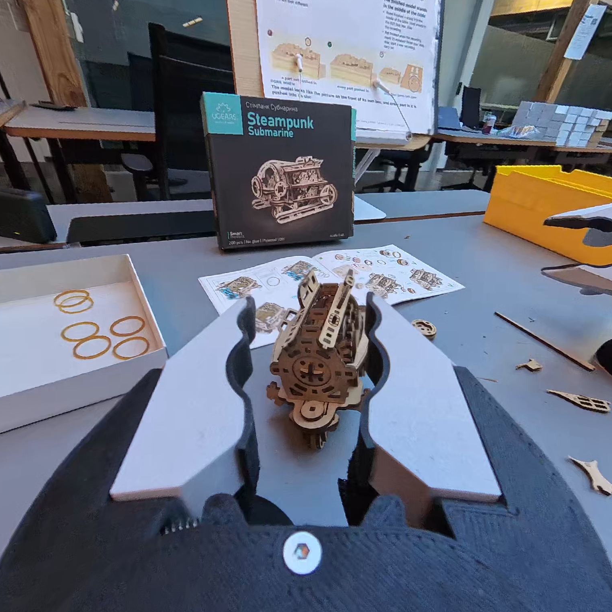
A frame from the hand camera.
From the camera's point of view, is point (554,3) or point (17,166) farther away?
point (554,3)
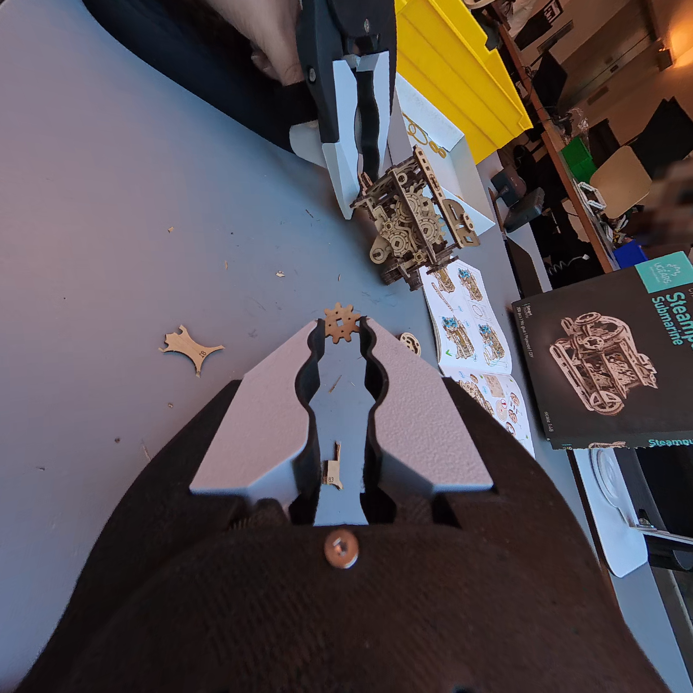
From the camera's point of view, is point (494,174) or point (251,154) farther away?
point (494,174)
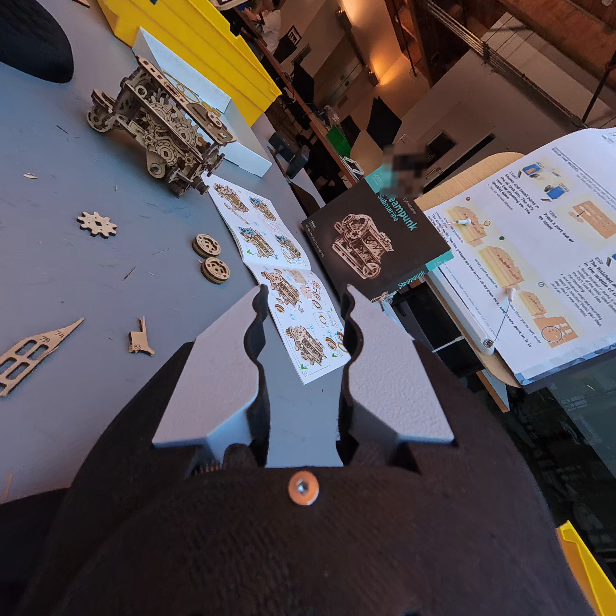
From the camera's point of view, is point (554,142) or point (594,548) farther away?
point (594,548)
